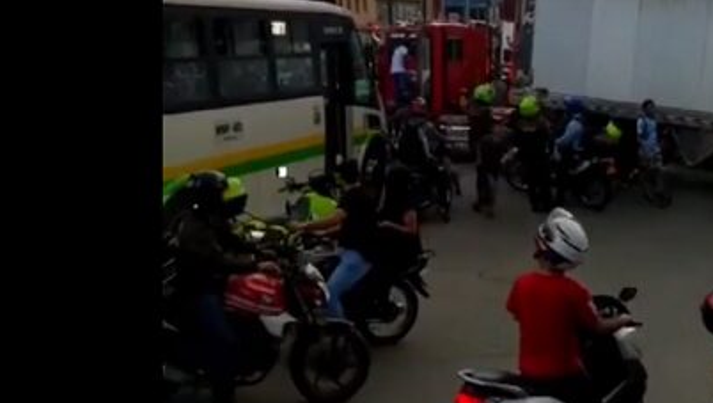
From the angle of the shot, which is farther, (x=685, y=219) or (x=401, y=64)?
(x=401, y=64)

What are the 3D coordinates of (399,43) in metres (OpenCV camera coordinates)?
(0.78, -2.84, 18.43)

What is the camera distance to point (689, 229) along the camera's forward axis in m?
11.2

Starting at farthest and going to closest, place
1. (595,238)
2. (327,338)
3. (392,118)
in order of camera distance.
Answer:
(392,118) → (595,238) → (327,338)

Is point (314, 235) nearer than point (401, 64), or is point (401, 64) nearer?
point (314, 235)

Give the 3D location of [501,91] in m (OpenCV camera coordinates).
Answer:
(2.26, -1.73, 15.97)

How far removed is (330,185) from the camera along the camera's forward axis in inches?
430

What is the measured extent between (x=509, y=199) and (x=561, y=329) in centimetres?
862

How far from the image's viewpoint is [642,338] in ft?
24.3

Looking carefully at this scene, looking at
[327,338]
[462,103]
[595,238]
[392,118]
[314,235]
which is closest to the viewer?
[327,338]

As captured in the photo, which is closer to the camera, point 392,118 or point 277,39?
point 277,39

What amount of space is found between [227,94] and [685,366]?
5323 mm

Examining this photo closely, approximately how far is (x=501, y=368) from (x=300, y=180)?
16.2 ft

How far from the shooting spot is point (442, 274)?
31.0 ft

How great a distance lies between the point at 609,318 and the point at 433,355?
7.58ft

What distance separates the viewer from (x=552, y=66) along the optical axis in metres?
14.6

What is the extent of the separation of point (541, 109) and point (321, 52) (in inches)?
105

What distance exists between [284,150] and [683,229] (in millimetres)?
4480

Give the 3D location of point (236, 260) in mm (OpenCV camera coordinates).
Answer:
(-663, 325, 5837)

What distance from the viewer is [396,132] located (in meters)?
13.3

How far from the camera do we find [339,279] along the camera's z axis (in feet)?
22.2

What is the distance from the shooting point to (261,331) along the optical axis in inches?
230

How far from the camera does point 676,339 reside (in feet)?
24.2
